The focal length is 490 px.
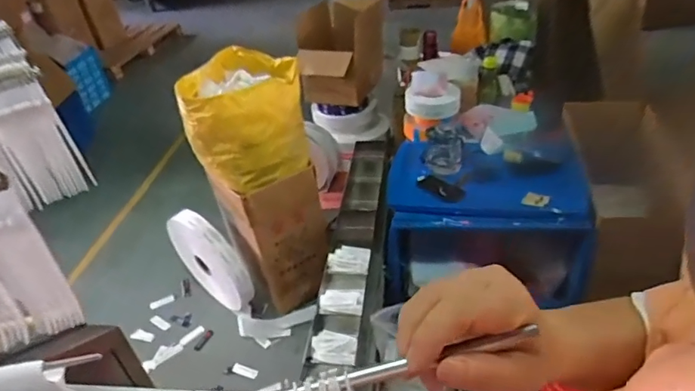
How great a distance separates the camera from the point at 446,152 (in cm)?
170.0

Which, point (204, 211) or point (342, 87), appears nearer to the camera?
point (204, 211)

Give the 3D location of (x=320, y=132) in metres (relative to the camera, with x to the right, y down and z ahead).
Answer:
(-0.122, -0.286, 2.222)

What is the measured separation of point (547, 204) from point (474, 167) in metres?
0.278

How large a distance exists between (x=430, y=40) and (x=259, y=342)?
1436 mm

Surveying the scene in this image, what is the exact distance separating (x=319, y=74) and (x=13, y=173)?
6.279ft

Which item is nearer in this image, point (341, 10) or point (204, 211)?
point (204, 211)

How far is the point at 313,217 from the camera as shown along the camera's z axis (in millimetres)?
1650

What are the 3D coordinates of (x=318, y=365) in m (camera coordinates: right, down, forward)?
(-0.070, 0.410, 1.179)

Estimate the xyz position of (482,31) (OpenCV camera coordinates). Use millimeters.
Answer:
(617, -752, 2241)

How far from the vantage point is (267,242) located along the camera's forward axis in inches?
61.92

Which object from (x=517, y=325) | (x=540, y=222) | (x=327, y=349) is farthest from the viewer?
(x=540, y=222)

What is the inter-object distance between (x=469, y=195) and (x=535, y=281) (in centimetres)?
41.4

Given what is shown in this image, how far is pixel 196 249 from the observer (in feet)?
5.514

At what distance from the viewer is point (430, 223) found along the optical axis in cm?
152.2

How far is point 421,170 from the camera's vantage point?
1702 millimetres

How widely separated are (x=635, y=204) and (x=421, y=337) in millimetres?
1826

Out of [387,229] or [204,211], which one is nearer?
[387,229]

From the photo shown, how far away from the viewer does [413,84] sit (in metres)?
1.843

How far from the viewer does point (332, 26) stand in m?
2.228

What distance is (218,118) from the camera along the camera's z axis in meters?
1.335

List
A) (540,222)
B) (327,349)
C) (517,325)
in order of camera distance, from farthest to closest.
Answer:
(540,222) > (327,349) > (517,325)

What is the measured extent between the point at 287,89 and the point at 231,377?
0.945 m
